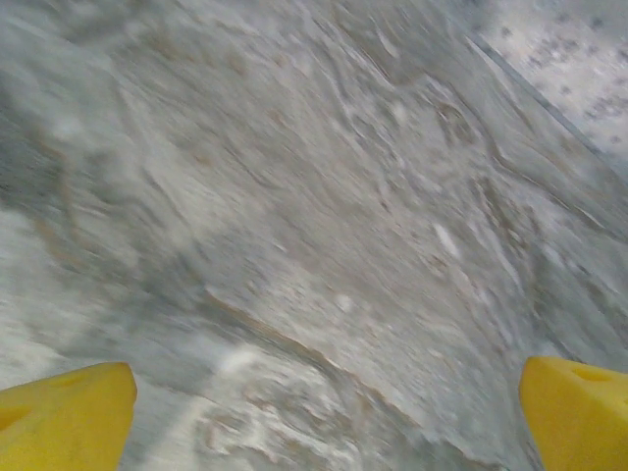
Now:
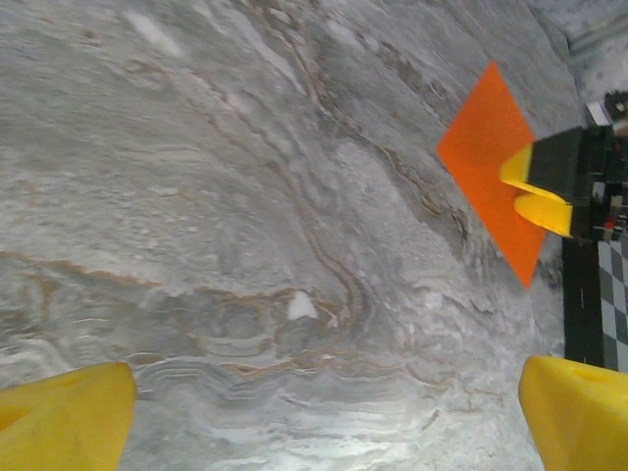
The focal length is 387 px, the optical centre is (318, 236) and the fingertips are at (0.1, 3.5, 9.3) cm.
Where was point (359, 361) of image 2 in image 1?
out of view
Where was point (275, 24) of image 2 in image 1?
[512, 242]
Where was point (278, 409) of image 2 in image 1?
out of view
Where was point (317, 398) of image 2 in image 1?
out of view
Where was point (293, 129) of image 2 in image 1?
[515, 325]
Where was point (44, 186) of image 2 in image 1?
[377, 333]
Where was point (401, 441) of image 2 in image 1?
out of view
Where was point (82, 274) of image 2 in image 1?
[384, 403]
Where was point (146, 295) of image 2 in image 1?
[414, 435]
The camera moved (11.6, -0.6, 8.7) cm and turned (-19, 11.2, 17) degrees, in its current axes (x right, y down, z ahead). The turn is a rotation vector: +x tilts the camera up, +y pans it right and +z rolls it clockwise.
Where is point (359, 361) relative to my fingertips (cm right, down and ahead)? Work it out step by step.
Same point in image 1: out of view, so can't triangulate
Depth by eye: about 26.4 cm
Right of the camera = (x - centre x) * depth / focal length = (359 - 318) * 26.4 / 387 = 2.8 cm
Down from the camera = (y - centre y) * depth / focal length = (361 - 236) * 26.4 / 387 = 8.5 cm
From the fingertips = (right, down, depth) - fingertips = (2.8, 8.5, 26.4) - (0.1, 3.5, 9.3) = (2.7, 5.0, 17.1) cm
Between the fingers? no
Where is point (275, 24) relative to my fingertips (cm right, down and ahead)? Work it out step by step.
Same point in image 1: (512, 242)
Lens distortion: small
Corrected for the turn = (512, 242) rotated by (19, -11.2, -17) degrees = (410, 68)
Disparity in x = 410 - 275 = 135 px
Pixels from centre = 410 - 318 = 92 px
Depth = (focal length * move right - pixels from centre * move ahead) / disparity = (387 * 11.6 - 92 * 8.7) / 135 = (4489.2 - 800.4) / 135 = 3688.8 / 135 = 27.3 cm
Right of the camera: about -3.1 cm
Down from the camera: about -15.1 cm
From the fingertips = (right, down, depth) - fingertips = (-3.1, -15.1, 27.3) - (0.1, 3.5, 9.3) = (-3.2, -18.6, 18.0) cm
Between the fingers? no
